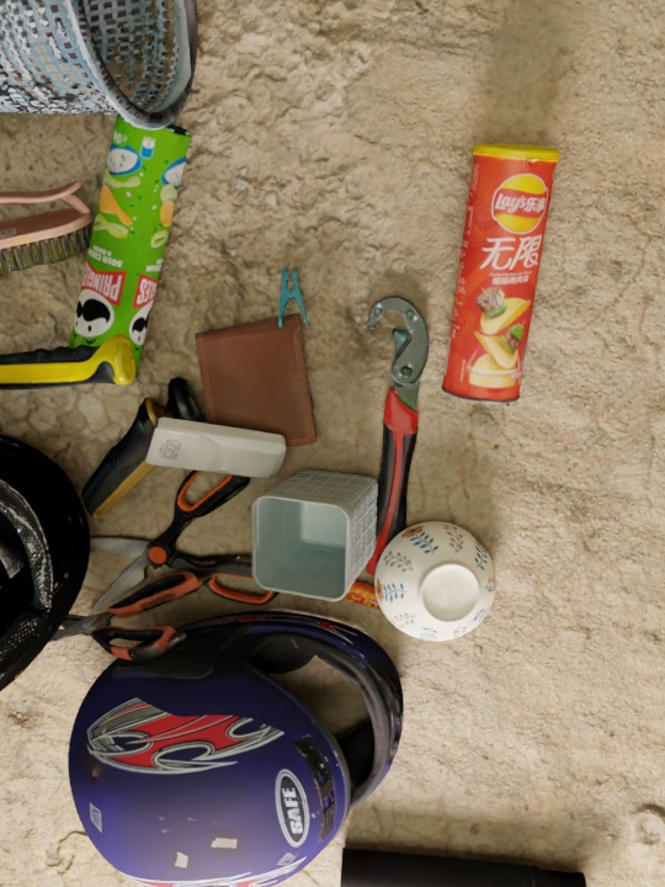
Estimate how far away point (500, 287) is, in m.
0.932
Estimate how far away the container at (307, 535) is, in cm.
103.3
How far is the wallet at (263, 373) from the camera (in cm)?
105.5
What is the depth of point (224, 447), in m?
1.026
